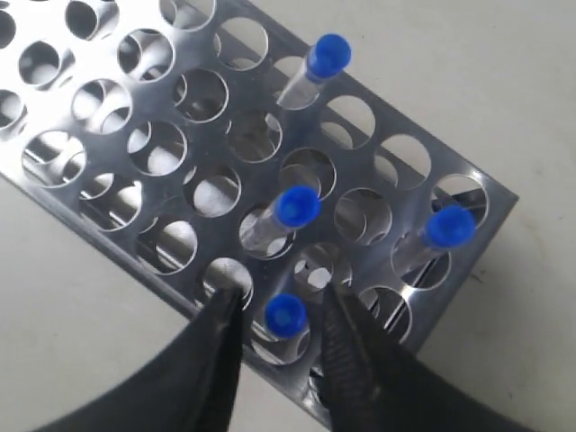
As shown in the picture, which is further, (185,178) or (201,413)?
(185,178)

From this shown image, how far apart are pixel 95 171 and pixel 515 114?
0.232 meters

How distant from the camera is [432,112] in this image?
26.3 cm

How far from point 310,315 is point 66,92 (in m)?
0.124

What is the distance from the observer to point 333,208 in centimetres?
16.6

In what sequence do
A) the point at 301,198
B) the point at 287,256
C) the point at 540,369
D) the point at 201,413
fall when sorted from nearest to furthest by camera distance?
the point at 201,413 < the point at 301,198 < the point at 287,256 < the point at 540,369

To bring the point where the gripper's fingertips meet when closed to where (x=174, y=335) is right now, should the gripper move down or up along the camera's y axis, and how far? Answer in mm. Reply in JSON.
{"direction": "down", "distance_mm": 41}

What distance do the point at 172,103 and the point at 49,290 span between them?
13.5 cm

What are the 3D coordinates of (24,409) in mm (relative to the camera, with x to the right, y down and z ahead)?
(-134, 109, 228)

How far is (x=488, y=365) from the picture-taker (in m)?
0.247

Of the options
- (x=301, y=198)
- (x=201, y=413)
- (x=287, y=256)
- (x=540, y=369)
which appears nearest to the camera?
(x=201, y=413)

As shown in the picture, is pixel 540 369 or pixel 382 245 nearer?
pixel 382 245

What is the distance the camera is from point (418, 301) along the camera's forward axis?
162 mm

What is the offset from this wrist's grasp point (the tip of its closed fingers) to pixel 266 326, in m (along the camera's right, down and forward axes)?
(-0.006, 0.013, 0.036)

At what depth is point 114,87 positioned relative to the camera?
17.2cm

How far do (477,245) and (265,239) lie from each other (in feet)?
0.258

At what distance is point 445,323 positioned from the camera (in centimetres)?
24.8

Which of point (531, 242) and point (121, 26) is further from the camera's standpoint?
point (531, 242)

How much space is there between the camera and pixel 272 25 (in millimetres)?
174

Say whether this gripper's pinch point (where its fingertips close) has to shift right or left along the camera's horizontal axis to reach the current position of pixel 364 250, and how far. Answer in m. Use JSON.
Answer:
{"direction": "right", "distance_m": 0.029}

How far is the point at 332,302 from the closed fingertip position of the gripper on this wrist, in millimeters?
20

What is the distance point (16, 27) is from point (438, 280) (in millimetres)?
185

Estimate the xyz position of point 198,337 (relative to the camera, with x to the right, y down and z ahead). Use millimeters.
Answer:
(-17, 27, 87)

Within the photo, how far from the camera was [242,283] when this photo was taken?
163 mm

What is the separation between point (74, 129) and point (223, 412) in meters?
0.122

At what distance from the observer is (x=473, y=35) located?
27.0 cm

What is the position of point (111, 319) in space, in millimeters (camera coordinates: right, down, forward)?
(-93, 65, 236)
